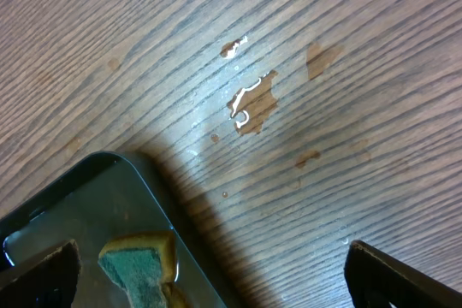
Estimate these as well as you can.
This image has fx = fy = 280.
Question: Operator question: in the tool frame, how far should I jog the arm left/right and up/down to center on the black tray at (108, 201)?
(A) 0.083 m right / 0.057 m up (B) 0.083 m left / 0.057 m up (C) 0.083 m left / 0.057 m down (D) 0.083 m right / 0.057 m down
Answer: C

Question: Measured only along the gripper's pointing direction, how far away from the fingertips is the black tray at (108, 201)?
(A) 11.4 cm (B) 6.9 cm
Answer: A

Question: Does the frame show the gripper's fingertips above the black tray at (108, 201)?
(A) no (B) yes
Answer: A

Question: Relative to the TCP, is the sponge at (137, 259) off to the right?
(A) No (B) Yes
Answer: A

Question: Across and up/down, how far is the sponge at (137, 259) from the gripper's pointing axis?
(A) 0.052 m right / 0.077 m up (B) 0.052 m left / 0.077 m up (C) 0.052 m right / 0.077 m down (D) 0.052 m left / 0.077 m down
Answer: D

